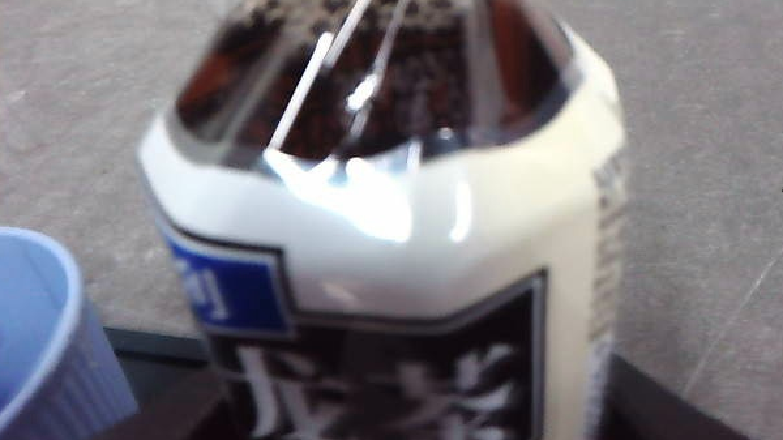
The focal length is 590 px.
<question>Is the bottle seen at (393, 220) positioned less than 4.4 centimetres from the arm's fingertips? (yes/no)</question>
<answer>no</answer>
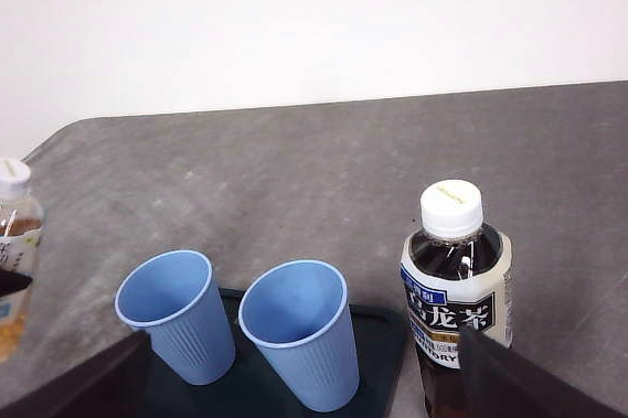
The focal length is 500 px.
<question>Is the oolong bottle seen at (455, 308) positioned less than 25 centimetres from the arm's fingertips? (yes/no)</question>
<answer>yes</answer>
